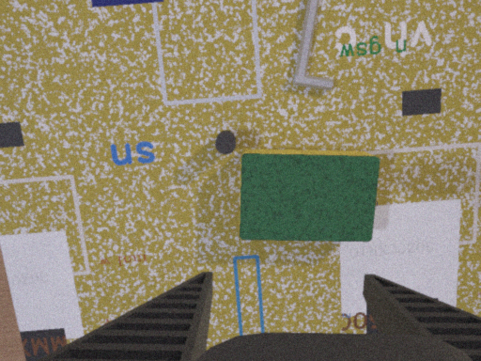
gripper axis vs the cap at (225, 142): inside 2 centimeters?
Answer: no
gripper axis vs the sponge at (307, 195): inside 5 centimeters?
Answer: yes
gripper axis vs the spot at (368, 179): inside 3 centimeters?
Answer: no
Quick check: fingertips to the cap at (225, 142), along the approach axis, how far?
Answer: approx. 15.9 centimeters
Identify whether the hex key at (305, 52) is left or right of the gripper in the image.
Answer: right
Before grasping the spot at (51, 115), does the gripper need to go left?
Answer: yes
